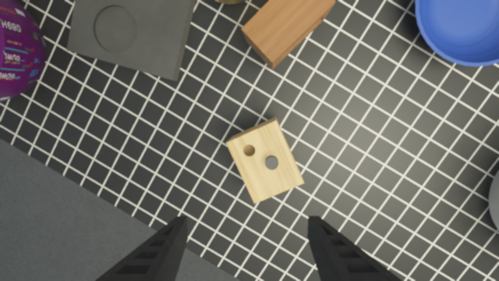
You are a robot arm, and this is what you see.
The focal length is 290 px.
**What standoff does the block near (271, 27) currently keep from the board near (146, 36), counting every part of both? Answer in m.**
0.059

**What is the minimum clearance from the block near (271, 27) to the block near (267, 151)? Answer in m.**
0.047

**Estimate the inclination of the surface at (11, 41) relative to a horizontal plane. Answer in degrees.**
89

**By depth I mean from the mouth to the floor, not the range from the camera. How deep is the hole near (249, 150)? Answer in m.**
0.015

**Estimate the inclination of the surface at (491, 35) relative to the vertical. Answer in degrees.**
52

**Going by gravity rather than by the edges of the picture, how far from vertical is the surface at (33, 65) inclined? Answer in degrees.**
12

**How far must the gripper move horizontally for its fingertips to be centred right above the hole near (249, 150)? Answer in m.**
0.012

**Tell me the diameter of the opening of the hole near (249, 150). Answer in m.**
0.011

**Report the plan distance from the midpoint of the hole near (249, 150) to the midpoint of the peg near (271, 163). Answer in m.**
0.022

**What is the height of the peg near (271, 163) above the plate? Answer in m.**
0.007

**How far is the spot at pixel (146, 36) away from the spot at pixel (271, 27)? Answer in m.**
0.125

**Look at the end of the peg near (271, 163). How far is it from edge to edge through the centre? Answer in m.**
0.012

